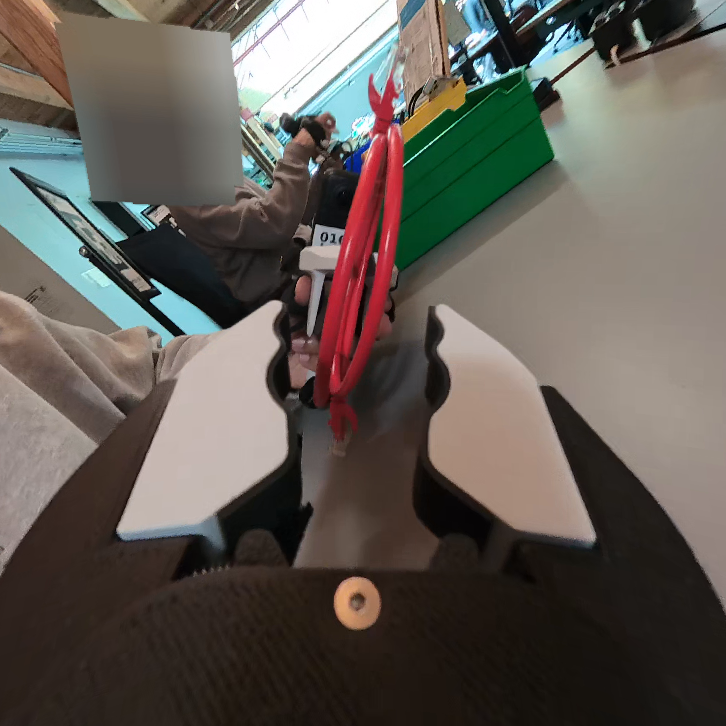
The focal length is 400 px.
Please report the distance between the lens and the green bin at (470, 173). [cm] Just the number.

43.3

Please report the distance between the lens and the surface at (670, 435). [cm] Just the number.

16.0

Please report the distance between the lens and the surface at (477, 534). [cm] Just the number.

7.0

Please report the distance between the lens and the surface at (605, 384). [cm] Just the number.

19.4

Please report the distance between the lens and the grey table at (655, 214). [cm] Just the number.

25.7

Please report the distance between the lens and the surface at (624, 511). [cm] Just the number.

6.9

